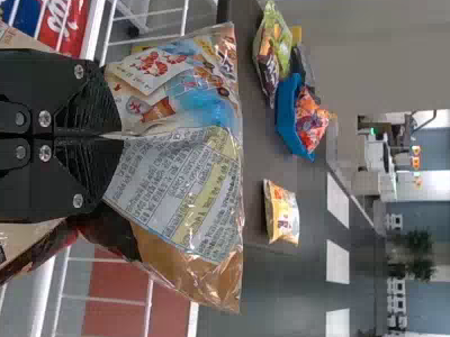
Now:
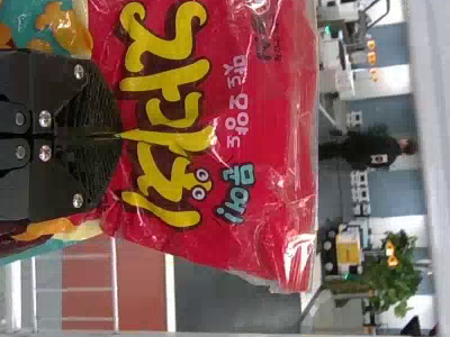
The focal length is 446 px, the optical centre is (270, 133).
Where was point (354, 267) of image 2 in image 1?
out of view
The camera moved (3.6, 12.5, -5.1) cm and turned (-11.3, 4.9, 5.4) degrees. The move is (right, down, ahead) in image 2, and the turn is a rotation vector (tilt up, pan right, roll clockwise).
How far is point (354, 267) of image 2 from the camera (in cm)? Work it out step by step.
Match in image 1: out of view, so can't triangulate
Estimated depth ≈ 782.3 cm
